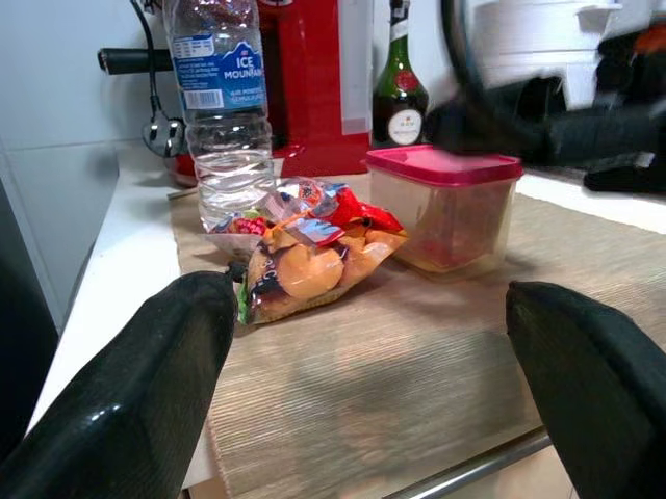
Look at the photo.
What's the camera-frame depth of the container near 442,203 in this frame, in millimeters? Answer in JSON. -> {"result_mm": 241}
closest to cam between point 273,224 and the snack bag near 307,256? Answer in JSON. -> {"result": "snack bag near 307,256"}
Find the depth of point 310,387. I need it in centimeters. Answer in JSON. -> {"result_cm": 18}
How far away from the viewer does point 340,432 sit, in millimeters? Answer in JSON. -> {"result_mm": 188}
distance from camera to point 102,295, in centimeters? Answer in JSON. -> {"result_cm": 26}
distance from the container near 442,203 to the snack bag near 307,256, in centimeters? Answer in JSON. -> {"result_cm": 9}
